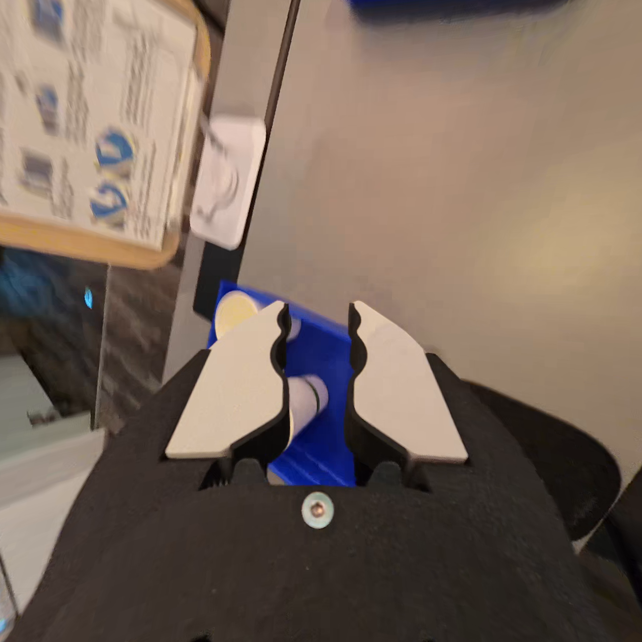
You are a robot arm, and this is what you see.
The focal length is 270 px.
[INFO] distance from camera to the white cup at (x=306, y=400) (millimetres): 365
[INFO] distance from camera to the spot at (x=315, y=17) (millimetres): 408
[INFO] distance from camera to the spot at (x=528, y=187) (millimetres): 287
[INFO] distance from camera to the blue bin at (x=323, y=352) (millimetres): 427
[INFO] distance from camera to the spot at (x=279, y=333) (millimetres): 102
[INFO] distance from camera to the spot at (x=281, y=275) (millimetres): 466
